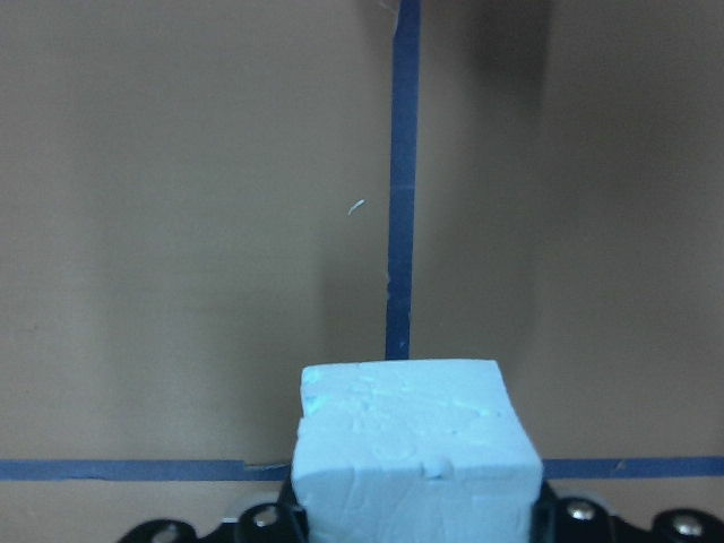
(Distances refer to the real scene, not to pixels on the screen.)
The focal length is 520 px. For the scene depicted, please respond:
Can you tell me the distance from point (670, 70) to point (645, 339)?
0.350ft

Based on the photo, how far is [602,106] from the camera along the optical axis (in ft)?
0.65

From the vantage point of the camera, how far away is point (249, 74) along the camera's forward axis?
0.631 feet

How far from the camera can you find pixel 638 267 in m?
0.21

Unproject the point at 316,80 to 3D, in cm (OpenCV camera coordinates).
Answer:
(-1.8, -7.1, 19.4)

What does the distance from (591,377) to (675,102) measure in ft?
0.37

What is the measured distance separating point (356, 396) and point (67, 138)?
0.485 ft

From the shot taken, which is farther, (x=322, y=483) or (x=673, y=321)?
(x=673, y=321)

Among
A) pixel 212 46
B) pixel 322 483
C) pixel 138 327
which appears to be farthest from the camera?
pixel 138 327

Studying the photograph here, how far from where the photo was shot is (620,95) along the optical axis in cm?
19.8

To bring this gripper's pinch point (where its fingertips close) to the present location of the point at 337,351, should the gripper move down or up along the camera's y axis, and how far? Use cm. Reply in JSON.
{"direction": "up", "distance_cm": 2.6}

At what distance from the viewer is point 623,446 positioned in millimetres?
229

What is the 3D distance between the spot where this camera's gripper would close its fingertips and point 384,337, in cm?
6.3

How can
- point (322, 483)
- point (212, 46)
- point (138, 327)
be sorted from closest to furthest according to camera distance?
point (322, 483) → point (212, 46) → point (138, 327)

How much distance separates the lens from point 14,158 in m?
0.20

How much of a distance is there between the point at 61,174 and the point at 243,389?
109mm

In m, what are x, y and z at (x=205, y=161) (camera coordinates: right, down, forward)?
(-0.060, -0.043, 0.198)

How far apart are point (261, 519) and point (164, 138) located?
14.5 centimetres

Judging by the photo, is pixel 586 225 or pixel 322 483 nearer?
pixel 322 483

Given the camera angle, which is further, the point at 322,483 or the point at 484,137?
the point at 484,137

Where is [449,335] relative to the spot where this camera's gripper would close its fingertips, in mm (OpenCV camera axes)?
(22, -32, 56)

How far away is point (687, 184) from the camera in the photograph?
0.21m

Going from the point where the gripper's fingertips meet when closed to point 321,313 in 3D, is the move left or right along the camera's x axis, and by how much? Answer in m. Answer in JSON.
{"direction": "left", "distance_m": 0.030}

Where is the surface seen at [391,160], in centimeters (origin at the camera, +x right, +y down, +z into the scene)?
(1.0, -4.3, 20.1)

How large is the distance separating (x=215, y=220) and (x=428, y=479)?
0.432 feet

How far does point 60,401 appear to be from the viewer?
21.6cm

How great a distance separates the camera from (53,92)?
0.19 meters
